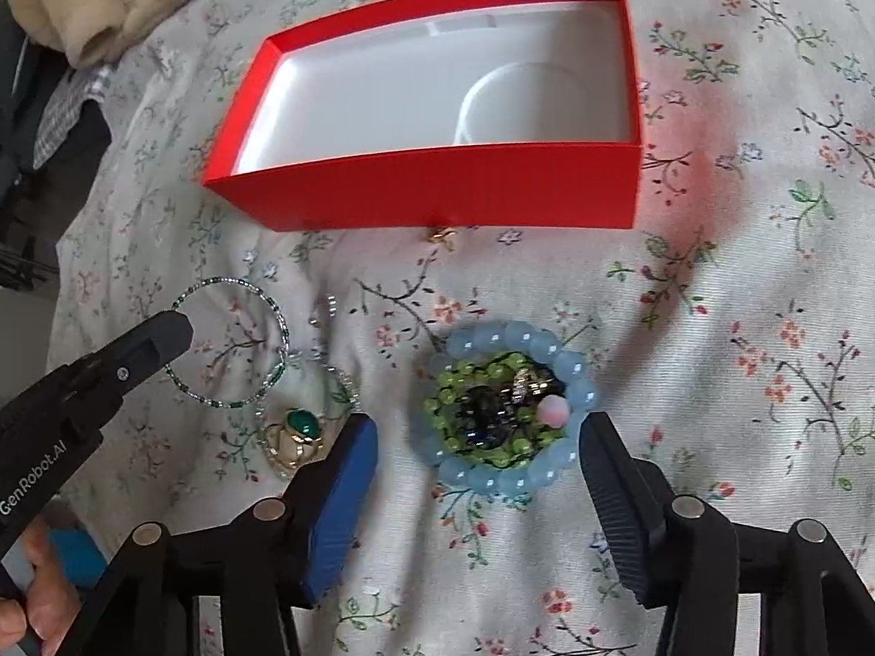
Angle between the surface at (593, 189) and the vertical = 2°
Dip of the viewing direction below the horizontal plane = 65°
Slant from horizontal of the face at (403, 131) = 3°
